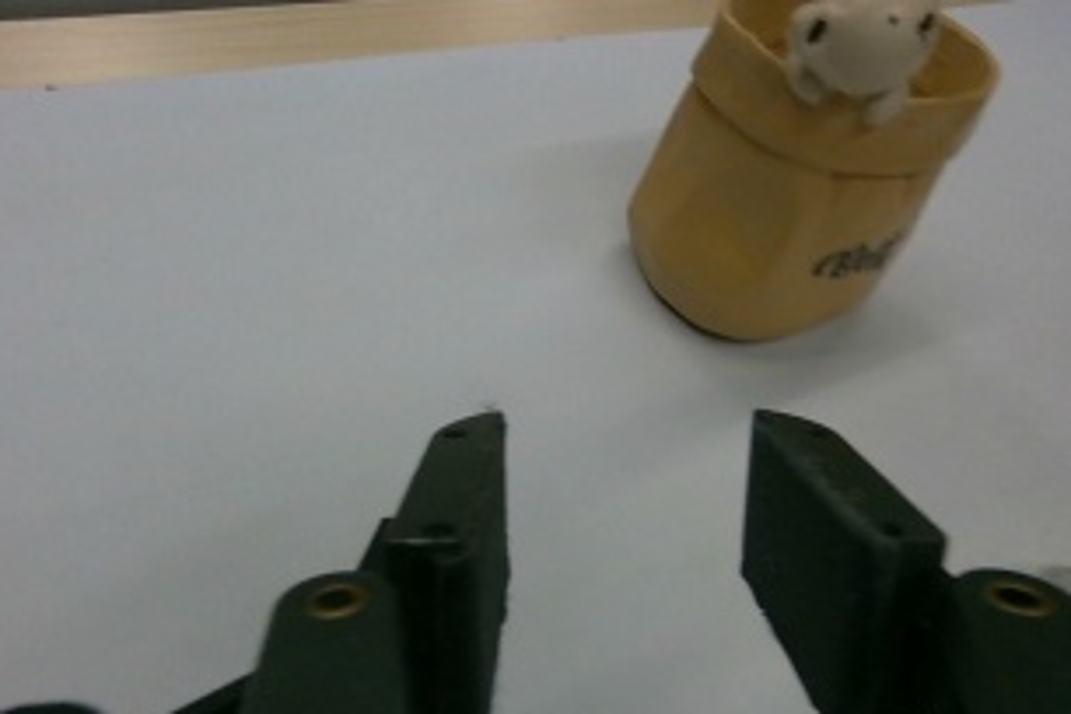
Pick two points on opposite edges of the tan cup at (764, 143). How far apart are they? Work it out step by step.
Real span ≈ 7.7 cm
Endpoints: (682, 102), (916, 219)
Span in pixels = sqrt((916 - 682)^2 + (219 - 102)^2) = 262 px
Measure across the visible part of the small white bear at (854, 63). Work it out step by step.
Real span ≈ 2.9 cm
Endpoints: (785, 63), (922, 63)
Span in pixels = 922 - 785 = 137 px
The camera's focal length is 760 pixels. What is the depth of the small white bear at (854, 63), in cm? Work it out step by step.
Distance = focal length * real span / span in pixels = 760 * 2.9 / 137 = 16.1 cm
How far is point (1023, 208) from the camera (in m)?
0.324
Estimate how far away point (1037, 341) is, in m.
0.265
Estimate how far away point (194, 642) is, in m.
0.152
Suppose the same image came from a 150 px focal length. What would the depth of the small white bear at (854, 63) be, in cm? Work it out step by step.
Distance = focal length * real span / span in pixels = 150 * 2.9 / 137 = 3.2 cm
